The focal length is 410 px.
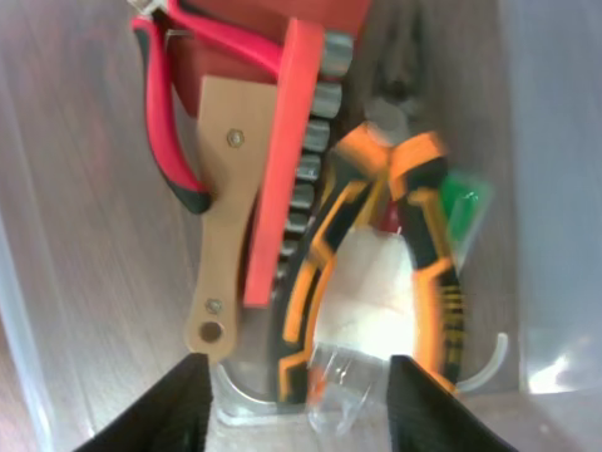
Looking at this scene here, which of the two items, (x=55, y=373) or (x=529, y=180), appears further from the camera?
(x=55, y=373)

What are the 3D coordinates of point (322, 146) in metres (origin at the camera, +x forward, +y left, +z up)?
(0.168, -0.009, 0.033)

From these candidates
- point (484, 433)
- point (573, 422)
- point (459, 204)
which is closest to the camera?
point (484, 433)

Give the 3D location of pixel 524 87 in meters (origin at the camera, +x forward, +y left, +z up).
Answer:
(0.188, -0.103, 0.064)

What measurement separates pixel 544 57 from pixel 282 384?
187 millimetres

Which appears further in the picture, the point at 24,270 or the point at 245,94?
the point at 24,270

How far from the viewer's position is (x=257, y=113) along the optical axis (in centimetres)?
17.0

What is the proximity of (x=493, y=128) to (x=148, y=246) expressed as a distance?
17.7cm

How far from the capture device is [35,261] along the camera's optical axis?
0.208 meters

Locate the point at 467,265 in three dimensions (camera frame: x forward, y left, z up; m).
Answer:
(0.201, -0.081, -0.019)

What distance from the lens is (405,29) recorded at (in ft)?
0.610

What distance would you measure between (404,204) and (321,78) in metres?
0.058

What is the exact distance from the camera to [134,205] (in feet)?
0.660

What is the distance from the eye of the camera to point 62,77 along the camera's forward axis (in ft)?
0.631

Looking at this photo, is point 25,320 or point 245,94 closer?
point 245,94

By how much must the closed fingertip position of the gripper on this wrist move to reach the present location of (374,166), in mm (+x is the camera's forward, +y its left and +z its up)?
(65, -31, 58)

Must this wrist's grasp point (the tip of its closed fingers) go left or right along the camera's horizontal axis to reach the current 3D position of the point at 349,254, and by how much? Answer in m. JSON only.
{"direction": "right", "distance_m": 0.023}

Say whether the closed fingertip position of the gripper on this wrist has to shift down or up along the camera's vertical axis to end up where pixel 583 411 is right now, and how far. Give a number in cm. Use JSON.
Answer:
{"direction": "down", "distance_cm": 6.1}

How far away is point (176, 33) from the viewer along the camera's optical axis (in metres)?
0.167

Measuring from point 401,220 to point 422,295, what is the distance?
0.030m

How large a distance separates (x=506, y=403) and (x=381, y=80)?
0.577 feet

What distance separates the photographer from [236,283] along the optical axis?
7.25 inches

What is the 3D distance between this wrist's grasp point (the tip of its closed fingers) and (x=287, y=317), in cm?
7.0

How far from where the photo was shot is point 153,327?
0.211m

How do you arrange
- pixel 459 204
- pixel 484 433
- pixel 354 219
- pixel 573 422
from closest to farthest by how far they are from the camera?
pixel 484 433 < pixel 354 219 < pixel 459 204 < pixel 573 422

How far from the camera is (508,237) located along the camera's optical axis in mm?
198

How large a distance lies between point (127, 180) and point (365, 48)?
0.428ft
